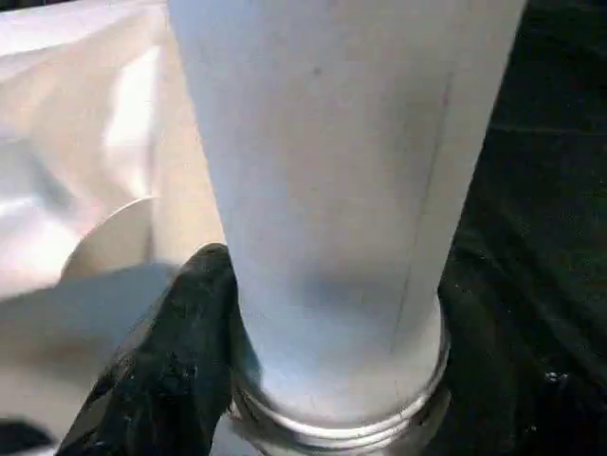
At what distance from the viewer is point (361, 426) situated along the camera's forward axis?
8.0cm

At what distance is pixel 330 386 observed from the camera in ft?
0.258

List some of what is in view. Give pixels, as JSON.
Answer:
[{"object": "white cylindrical tube leg", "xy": [332, 171]}]

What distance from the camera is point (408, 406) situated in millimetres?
80

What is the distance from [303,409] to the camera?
82mm

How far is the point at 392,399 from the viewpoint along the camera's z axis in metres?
0.080

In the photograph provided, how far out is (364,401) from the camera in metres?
0.080
